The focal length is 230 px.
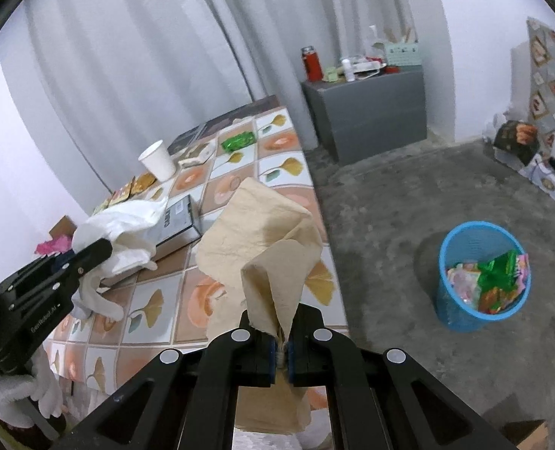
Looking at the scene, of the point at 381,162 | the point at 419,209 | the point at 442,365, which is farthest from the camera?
the point at 381,162

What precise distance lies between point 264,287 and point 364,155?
3.618 ft

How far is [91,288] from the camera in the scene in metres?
0.141

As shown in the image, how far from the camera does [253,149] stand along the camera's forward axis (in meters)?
0.439

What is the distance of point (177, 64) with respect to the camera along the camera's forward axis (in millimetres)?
930

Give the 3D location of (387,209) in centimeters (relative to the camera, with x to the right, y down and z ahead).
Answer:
(41.3, -6.1, 81.2)

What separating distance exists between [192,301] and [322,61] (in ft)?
4.195

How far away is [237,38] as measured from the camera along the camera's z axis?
30.95 inches

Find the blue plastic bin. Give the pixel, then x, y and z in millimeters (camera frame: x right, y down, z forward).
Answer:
(483, 276), at (492, 118, 389)

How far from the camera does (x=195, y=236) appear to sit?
29.5cm

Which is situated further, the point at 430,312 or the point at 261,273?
the point at 430,312

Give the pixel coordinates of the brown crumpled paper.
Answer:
(267, 245)

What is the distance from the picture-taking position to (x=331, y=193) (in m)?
0.973

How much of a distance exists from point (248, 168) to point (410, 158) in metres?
0.913

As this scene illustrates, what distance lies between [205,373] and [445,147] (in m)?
1.318

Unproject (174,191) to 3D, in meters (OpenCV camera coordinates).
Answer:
(-0.211, -0.070, 0.447)

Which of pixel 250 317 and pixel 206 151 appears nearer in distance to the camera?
pixel 250 317

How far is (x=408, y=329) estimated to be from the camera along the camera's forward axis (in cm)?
51.6

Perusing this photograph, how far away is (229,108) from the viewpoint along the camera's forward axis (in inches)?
44.82
